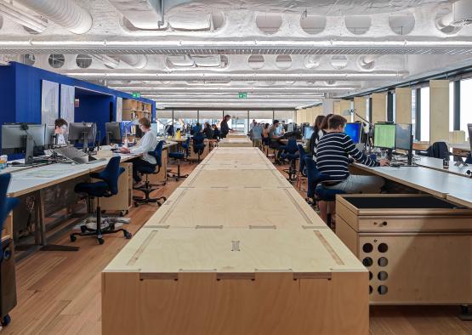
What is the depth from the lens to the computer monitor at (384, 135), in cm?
573.0
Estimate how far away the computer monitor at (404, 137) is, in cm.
521.5
